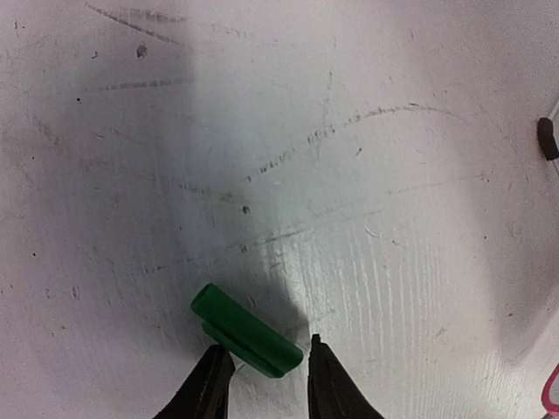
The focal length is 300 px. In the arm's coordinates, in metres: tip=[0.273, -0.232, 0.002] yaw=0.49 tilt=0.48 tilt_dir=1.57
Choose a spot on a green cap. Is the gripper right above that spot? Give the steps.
Green cap: pixel (255, 342)
Going straight down, the gripper lands at: (273, 354)
Gap right in the picture ≈ -0.007 m
Gap up in the picture ≈ 0.007 m
Picture right, in the arm's axes = (cos(yaw), sin(yaw)) = (cos(0.49), sin(0.49)) = (0.882, 0.471)
Picture up, in the arm's axes = (-sin(yaw), cos(yaw)) = (-0.471, 0.882)
Move = gap right × picture right + gap up × picture up = -0.007 × (0.882, 0.471) + 0.007 × (-0.471, 0.882) = (-0.009, 0.003) m
New position = tip + move = (0.273, -0.232) + (-0.009, 0.003) = (0.264, -0.229) m
Length of the move = √((-0.009)² + 0.003²) = 0.009 m
Lined up (within 0.02 m)? 0.009 < 0.02, so yes
